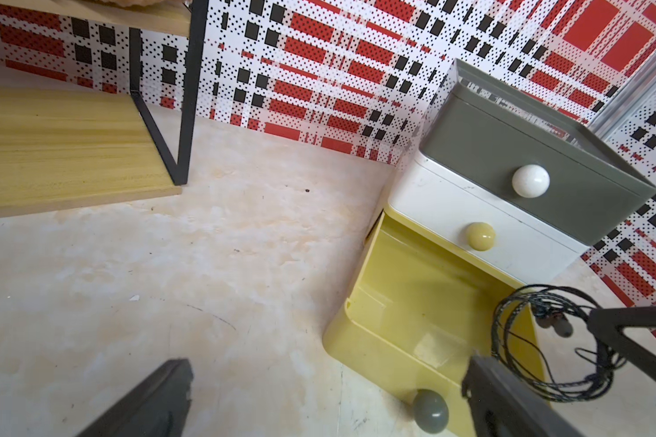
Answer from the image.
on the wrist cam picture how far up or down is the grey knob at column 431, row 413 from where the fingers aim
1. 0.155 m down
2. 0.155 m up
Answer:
1
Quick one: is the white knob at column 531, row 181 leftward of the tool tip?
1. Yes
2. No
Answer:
2
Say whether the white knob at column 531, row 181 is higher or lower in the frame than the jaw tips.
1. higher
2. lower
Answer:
1
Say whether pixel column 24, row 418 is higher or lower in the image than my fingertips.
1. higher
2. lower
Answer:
2
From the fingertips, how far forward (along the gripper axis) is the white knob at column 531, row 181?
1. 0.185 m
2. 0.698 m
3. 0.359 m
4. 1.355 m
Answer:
1
